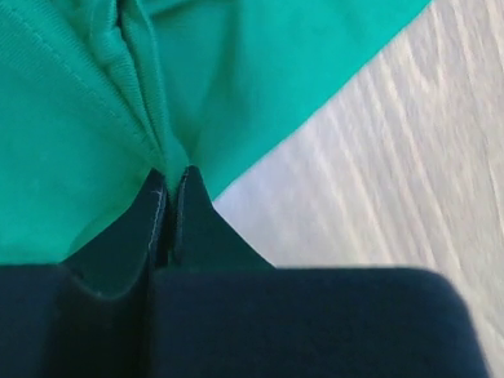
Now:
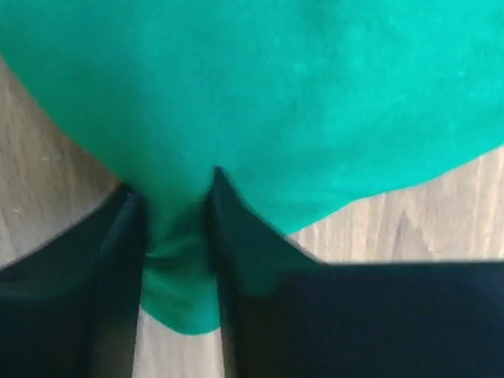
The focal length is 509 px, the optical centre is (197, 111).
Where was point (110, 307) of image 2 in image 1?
on the gripper
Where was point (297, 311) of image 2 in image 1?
on the gripper
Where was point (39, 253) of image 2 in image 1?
on the gripper
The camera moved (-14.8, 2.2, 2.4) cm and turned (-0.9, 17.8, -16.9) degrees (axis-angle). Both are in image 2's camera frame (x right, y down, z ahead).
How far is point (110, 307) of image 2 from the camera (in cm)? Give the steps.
Same point in image 1: it moves with the camera, so can't triangulate
Depth ≈ 8.2 cm
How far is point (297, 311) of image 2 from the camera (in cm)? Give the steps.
Same point in image 1: it moves with the camera, so can't triangulate
Depth ≈ 3.2 cm
